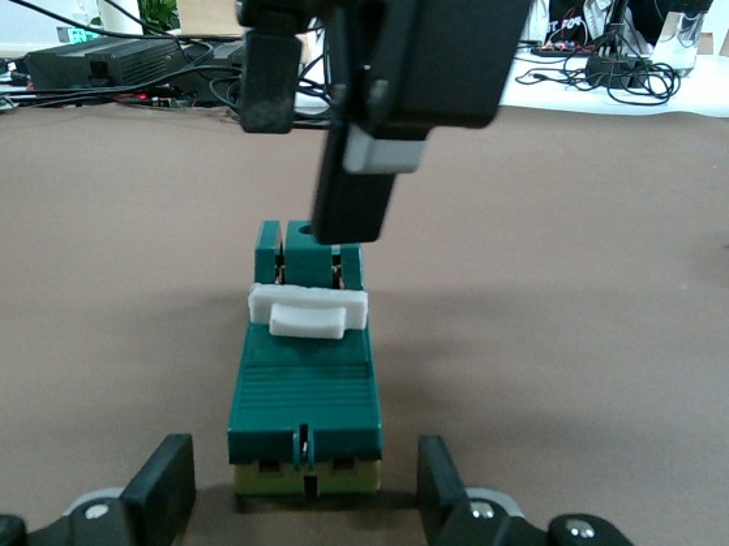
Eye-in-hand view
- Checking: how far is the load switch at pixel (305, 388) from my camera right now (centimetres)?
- Approx. 14.9 cm.
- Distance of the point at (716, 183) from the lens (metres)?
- Approx. 0.410 m.
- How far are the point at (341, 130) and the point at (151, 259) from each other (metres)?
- Approx. 0.176 m.
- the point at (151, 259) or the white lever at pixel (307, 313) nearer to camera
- The white lever at pixel (307, 313).
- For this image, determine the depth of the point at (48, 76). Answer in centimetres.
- Approx. 63.9 cm.
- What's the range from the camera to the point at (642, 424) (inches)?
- Approx. 7.1 in.
